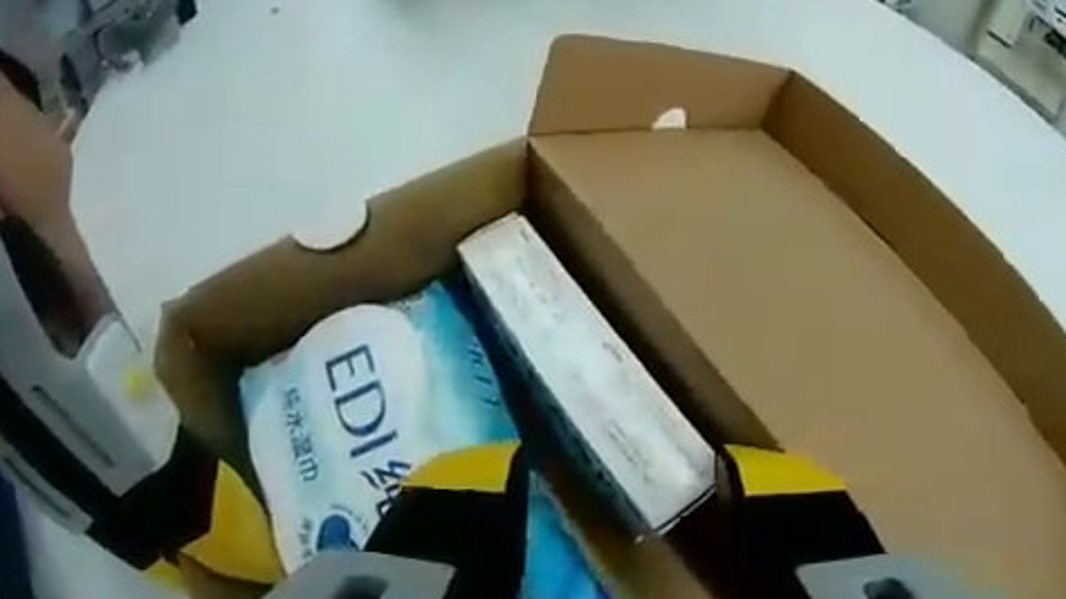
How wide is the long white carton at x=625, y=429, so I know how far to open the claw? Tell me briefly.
Approximately 0.029 m.
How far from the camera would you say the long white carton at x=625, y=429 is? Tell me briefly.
It's roughly 0.126 m from the lens.
